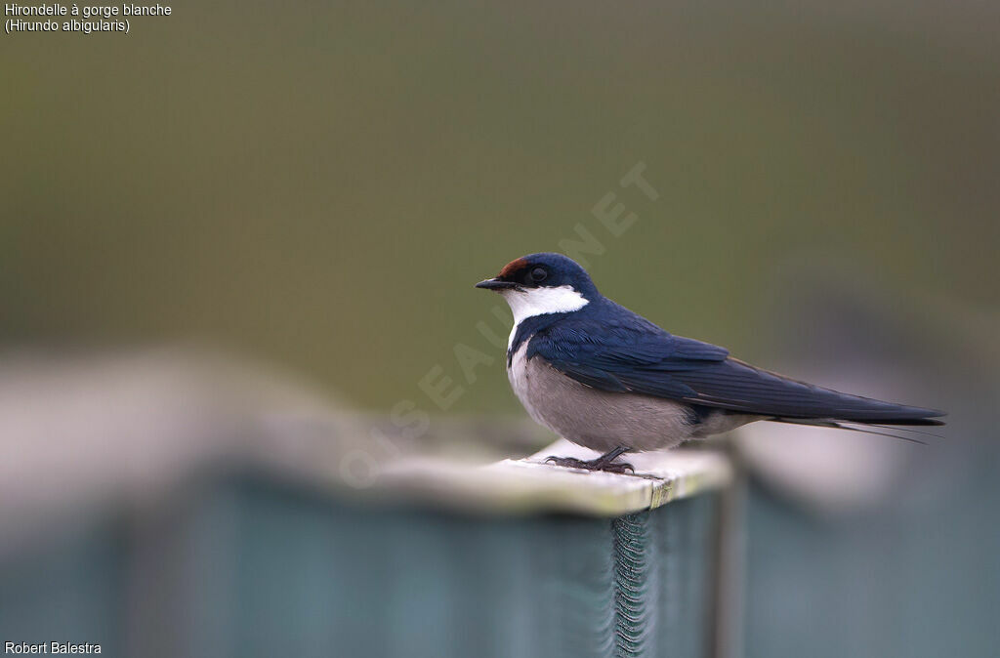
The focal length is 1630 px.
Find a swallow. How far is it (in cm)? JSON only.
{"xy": [644, 373], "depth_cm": 50.2}
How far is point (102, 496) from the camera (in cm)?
29.3
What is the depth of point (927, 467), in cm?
49.3
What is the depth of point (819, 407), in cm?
42.8
